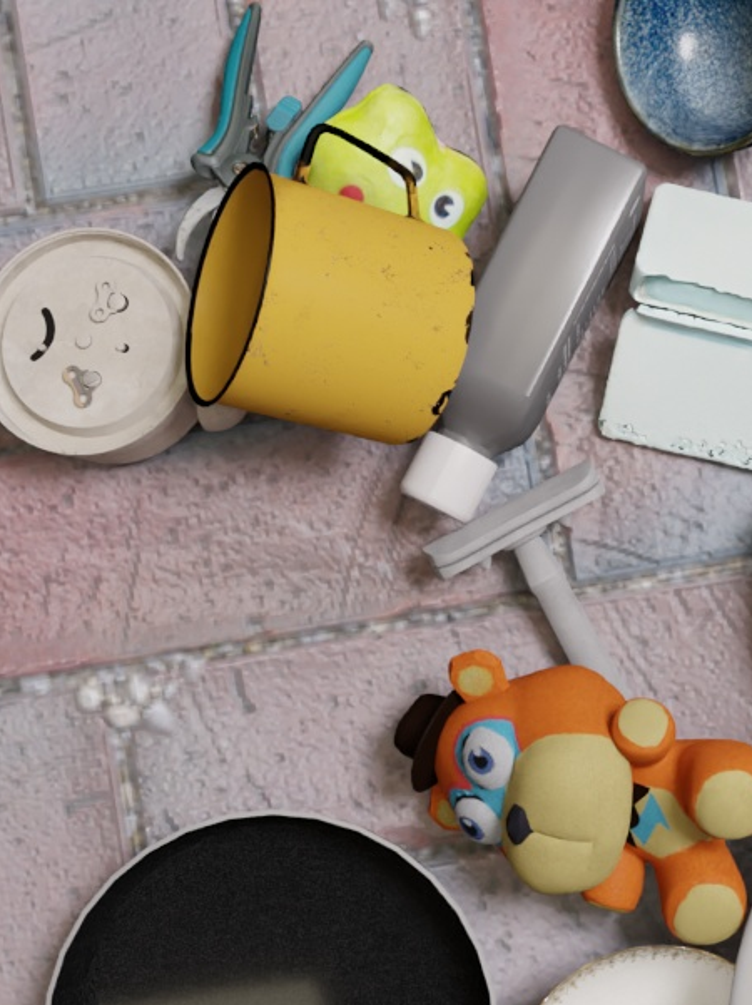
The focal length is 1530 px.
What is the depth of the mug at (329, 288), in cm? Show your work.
Edge pixels: (193, 271), (465, 361)
True span: about 12.1 cm
Apparent span = sqrt((465 - 193)^2 + (361 - 271)^2) = 287 px
Distance = focal length * true span / apparent span = 1530 * 12.1 / 287 = 64.5 cm
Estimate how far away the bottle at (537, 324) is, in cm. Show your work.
Edge pixels: (612, 148), (431, 510)
True span: about 18.5 cm
Apparent span = sqrt((612 - 431)^2 + (510 - 148)^2) = 405 px
Distance = focal length * true span / apparent span = 1530 * 18.5 / 405 = 69.9 cm
